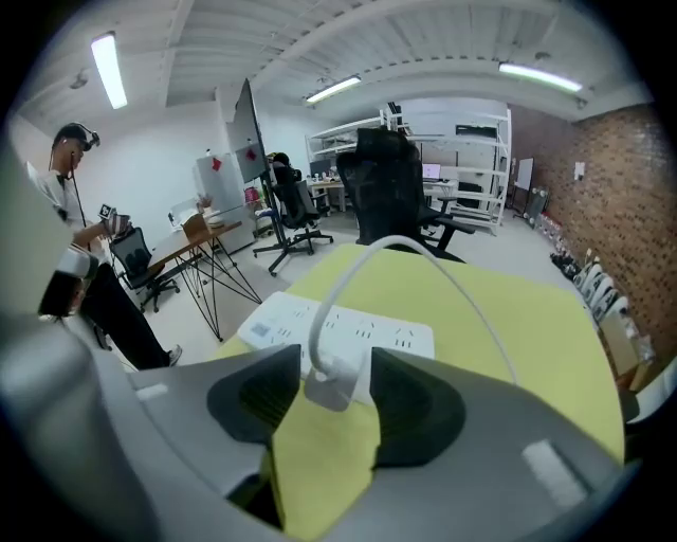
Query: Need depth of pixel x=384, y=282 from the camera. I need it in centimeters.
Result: 27.0
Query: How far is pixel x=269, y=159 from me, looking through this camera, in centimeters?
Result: 132.1
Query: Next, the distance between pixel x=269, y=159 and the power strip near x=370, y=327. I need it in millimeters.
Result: 1776
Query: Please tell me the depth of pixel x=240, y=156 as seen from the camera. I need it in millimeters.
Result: 1354
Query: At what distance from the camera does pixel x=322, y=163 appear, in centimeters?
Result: 297.3
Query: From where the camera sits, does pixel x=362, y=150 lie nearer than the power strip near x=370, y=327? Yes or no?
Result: No.
